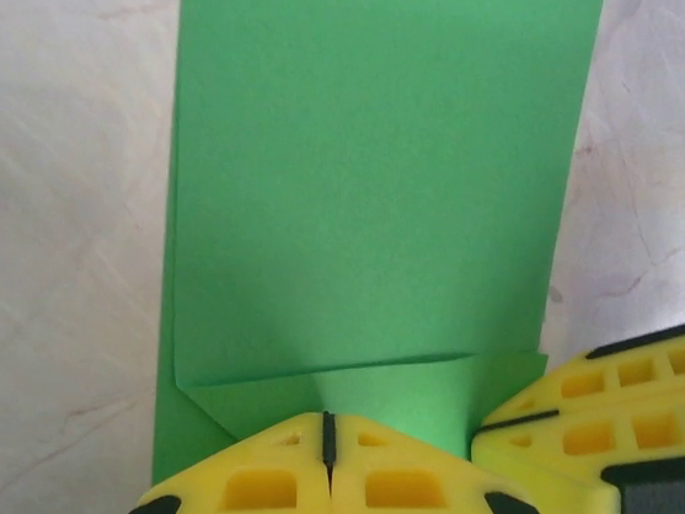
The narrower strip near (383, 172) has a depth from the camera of 0.095 m.
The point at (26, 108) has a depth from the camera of 0.061 m.
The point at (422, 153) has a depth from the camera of 0.099 m.
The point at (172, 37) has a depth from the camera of 0.069 m.
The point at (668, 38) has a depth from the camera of 0.146 m.
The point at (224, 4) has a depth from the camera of 0.073 m.
